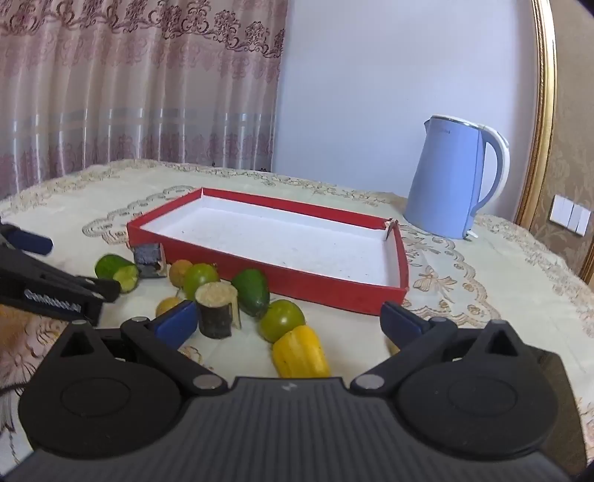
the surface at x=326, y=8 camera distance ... 105.1 centimetres.
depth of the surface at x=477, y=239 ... 48.5 centimetres.
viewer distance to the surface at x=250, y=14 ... 106.5 centimetres.
